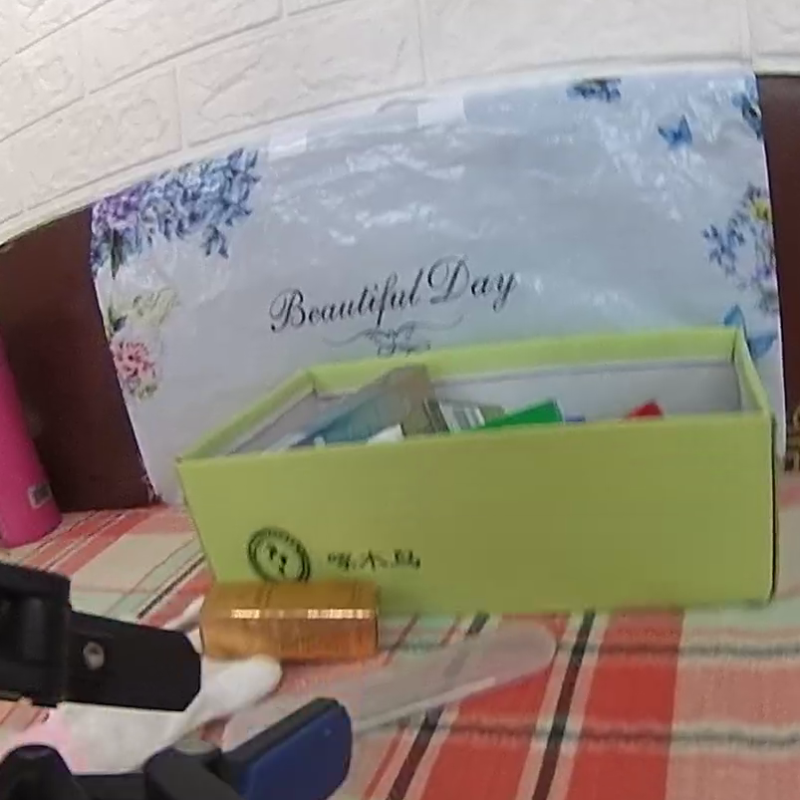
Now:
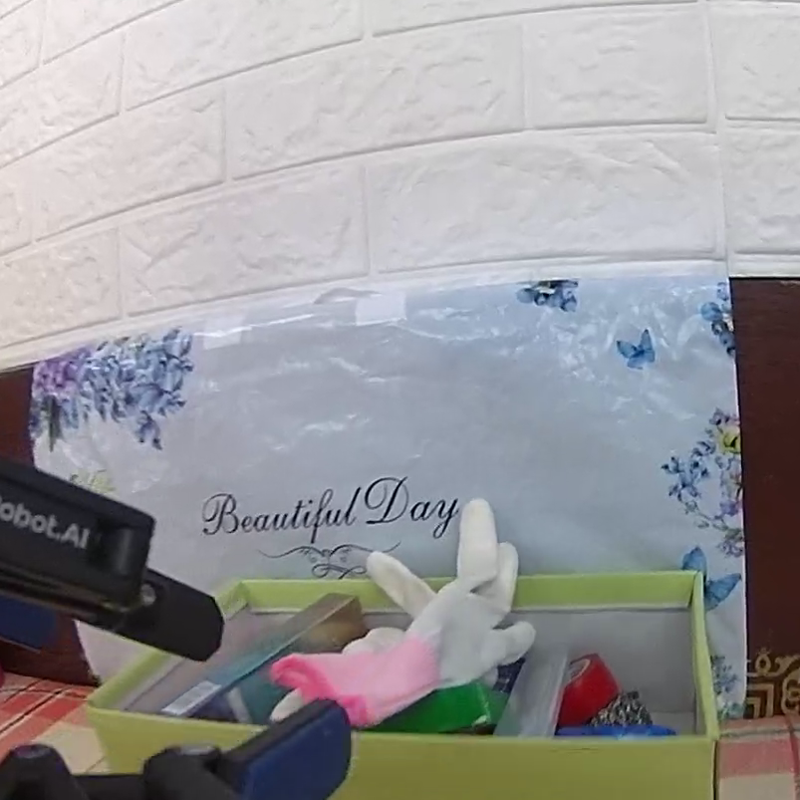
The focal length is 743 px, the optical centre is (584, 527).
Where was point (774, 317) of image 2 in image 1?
[797, 108]
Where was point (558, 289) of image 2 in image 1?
[603, 85]
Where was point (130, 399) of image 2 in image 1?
[195, 216]
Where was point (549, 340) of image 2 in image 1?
[597, 128]
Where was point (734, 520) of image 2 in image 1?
[769, 282]
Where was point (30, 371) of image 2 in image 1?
[88, 210]
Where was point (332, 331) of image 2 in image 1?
[395, 132]
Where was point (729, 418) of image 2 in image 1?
[761, 193]
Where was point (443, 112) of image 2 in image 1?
out of view
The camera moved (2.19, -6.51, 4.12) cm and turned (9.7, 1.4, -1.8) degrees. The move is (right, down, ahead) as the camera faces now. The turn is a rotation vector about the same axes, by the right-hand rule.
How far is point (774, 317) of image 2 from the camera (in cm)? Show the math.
Same point in image 1: (797, 108)
Lens distortion: too large to triangulate
Estimated depth ≈ 36.0 cm
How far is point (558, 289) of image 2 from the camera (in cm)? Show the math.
Same point in image 1: (603, 85)
Lens distortion: too large to triangulate
Estimated depth ≈ 37.1 cm
